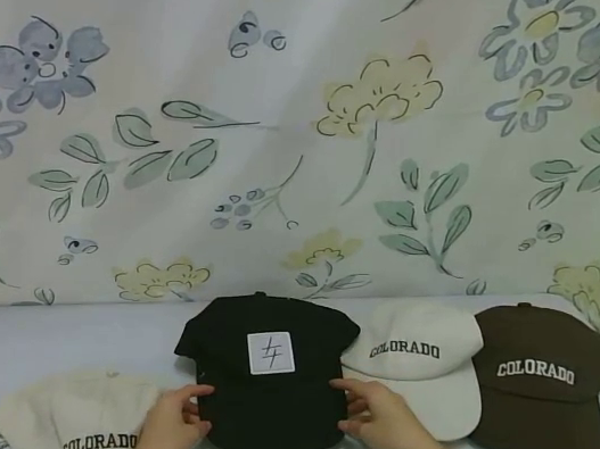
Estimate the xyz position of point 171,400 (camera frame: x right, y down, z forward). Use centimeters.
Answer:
(-13.1, 19.9, 53.1)

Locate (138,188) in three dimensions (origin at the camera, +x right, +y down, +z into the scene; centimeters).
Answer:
(-19.3, -4.8, 61.6)

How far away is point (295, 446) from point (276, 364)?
95 mm

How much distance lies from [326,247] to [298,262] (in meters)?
0.04

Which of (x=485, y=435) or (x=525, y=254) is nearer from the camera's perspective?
(x=485, y=435)

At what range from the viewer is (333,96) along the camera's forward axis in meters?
0.57

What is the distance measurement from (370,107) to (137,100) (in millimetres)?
251

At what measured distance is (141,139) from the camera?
0.56 m

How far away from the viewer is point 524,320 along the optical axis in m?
0.71

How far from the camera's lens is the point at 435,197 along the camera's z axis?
69.7 cm

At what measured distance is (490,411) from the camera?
62.5cm

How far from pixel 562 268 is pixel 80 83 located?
70.1 centimetres

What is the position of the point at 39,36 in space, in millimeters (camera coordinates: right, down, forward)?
(-243, -196, 468)

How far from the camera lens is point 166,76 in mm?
539

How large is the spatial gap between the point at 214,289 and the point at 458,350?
12.91 inches

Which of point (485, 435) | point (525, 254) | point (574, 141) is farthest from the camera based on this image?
point (525, 254)

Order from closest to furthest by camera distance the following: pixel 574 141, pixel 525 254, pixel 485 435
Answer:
pixel 485 435 < pixel 574 141 < pixel 525 254

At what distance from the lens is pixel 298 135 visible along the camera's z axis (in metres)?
0.60

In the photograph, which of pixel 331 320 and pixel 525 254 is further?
pixel 525 254

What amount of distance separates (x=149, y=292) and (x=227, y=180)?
0.780ft

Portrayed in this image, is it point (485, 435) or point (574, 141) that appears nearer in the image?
point (485, 435)

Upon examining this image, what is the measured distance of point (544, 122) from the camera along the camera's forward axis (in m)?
0.66

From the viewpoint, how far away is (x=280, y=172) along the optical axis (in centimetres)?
62.7
